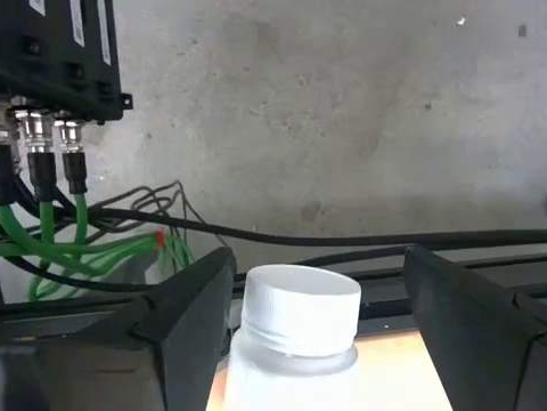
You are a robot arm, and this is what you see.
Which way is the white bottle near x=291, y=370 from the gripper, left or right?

left

